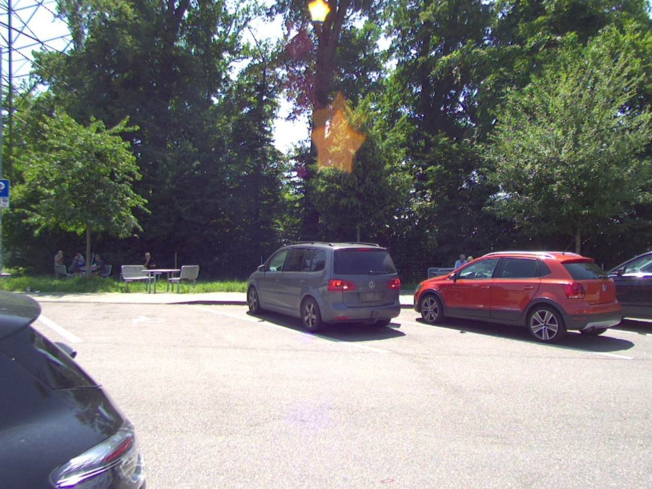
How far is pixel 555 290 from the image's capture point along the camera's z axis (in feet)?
27.6

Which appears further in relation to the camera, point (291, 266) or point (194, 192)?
point (194, 192)

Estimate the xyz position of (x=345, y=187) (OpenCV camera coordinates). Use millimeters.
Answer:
(657, -1976, 18070)

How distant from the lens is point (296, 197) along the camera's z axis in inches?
1179

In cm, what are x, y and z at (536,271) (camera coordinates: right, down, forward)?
(358, 44, 872)

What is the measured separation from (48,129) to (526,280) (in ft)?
53.4

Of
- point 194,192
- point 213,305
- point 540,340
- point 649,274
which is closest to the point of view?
point 540,340

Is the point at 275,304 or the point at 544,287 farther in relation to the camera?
the point at 275,304

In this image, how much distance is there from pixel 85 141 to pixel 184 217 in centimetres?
802

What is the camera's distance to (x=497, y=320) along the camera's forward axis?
30.3 ft

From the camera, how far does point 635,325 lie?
1038 cm

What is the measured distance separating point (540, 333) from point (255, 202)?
2073cm

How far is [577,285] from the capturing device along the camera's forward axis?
323 inches

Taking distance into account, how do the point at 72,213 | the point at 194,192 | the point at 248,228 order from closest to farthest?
1. the point at 72,213
2. the point at 194,192
3. the point at 248,228

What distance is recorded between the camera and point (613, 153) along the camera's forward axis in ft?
52.7

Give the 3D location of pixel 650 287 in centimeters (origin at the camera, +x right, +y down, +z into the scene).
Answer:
(622, 80, 993)

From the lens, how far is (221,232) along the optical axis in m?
27.0

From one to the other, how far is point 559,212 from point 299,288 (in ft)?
39.8

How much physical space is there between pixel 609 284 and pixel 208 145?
25.1 metres

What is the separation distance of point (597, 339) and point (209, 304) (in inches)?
344

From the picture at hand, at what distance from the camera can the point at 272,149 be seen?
26654 mm

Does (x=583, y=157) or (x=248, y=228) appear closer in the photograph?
(x=583, y=157)

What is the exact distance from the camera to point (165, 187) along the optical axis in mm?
24819
